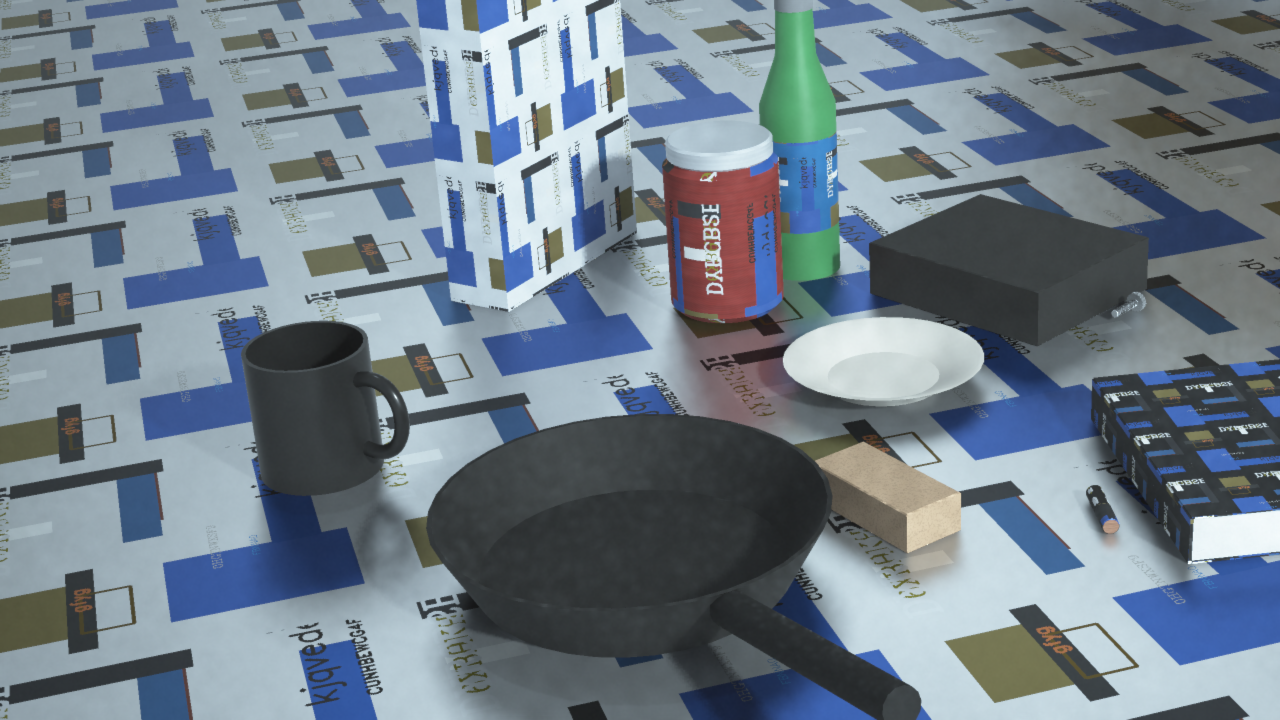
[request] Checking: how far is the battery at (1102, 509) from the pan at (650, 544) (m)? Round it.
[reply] 0.3 m
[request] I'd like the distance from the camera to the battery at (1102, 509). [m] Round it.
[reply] 1.2 m
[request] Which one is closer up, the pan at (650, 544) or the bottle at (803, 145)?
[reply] The pan
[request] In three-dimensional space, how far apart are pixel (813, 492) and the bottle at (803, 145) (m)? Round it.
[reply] 0.4 m
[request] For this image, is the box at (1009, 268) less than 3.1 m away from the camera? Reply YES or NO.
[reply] YES
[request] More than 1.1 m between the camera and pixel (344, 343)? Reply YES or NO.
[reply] YES
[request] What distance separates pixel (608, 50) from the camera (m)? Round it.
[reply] 1.6 m
